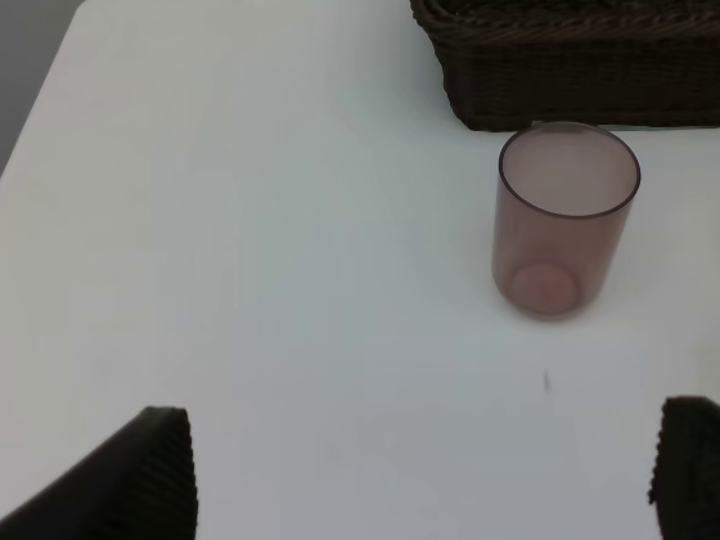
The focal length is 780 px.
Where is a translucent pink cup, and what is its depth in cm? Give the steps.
Pixel: (570, 176)
Edge pixels: (560, 314), (573, 122)
Size in pixels = √((573 − 560)² + (314 − 122)²) = 192 px
Real size ≈ 10.4 cm
Distance = focal length × real size / size in pixels = 780 × 10.4 / 192 = 42.2 cm
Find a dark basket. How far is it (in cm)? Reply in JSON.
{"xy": [652, 25], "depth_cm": 45.3}
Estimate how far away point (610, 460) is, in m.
0.385
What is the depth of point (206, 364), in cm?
42.0
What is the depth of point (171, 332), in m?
0.434
